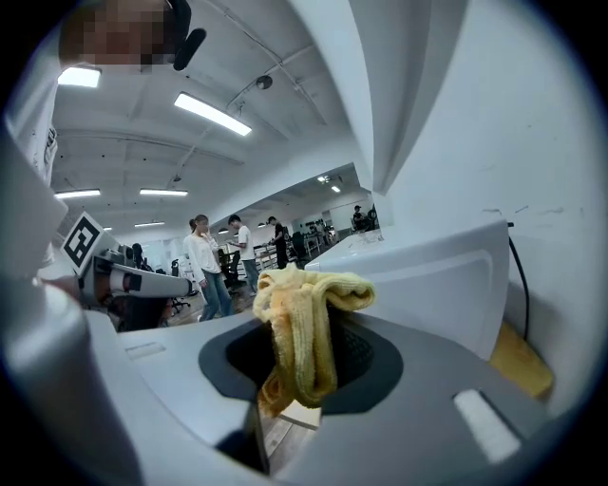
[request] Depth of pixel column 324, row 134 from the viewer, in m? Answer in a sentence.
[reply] Judging by eye, pixel column 324, row 134 is 2.52 m from the camera.
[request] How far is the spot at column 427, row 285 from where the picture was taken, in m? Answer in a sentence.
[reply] The image puts the spot at column 427, row 285 at a depth of 0.14 m.
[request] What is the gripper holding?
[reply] A folded yellow cloth.
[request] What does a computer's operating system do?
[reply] It manages the computer's hardware and lets other programs run.
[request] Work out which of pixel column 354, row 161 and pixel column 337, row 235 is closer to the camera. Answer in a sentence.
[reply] In the comparison between pixel column 354, row 161 and pixel column 337, row 235, the closer to the camera is pixel column 354, row 161.
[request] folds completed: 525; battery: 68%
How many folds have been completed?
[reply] 525 folds have been completed.
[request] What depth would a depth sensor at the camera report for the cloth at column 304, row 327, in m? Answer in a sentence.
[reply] From the lens, the cloth at column 304, row 327 is about 0.07 m away.
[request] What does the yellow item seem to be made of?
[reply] It seems to be made of soft, textured fabric, like terry cloth.
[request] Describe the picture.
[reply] A fisheye view from a gripper shows a yellow cloth up close, with people standing in a bright, white-walled room with long ceiling lights behind it.
